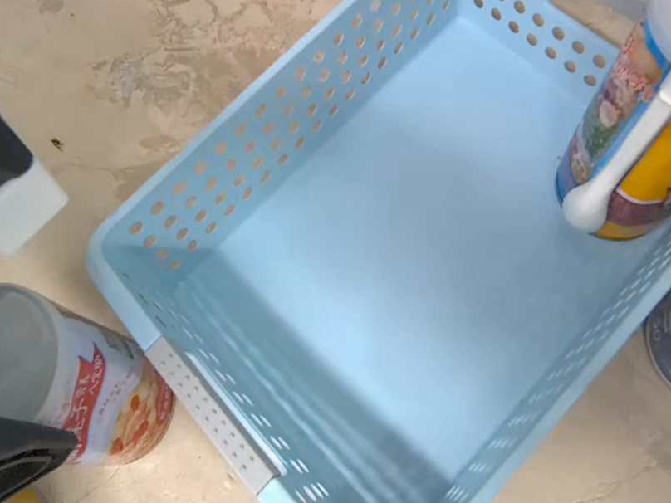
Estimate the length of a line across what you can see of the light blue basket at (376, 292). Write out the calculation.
Real size ≈ 29.9 cm
Edges: (222, 450), (583, 26)
Apparent size = √((583 - 222)² + (450 - 26)²) = 557 px
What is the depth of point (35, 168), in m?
0.18
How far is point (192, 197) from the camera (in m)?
0.32
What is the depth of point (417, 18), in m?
0.37
